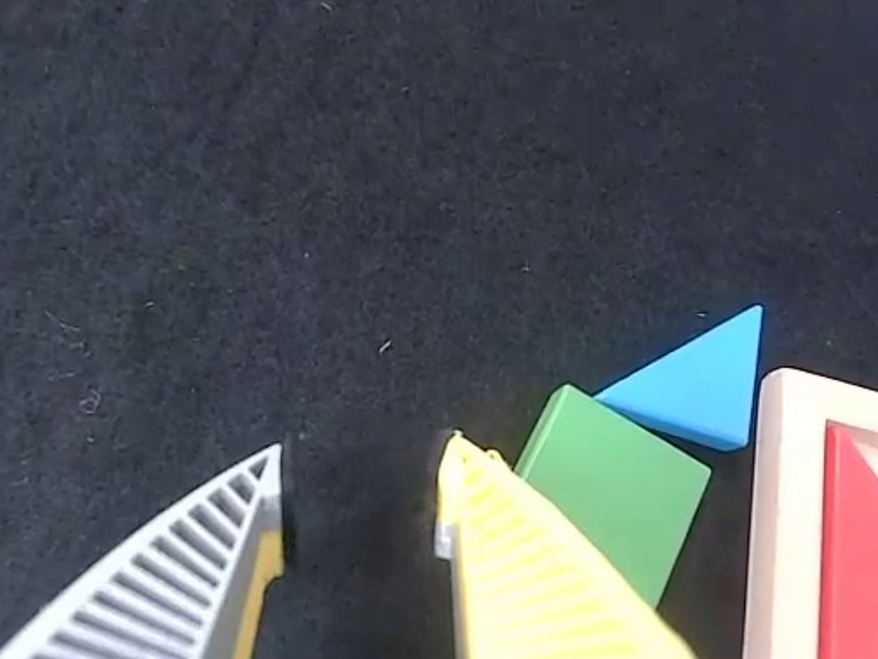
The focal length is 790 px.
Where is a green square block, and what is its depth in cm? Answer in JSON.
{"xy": [628, 490], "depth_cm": 15.9}
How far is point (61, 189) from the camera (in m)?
0.176
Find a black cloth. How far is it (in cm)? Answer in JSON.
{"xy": [155, 204], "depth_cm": 17.8}
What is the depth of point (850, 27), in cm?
21.8
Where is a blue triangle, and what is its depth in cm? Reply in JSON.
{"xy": [694, 394], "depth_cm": 17.2}
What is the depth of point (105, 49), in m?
0.189
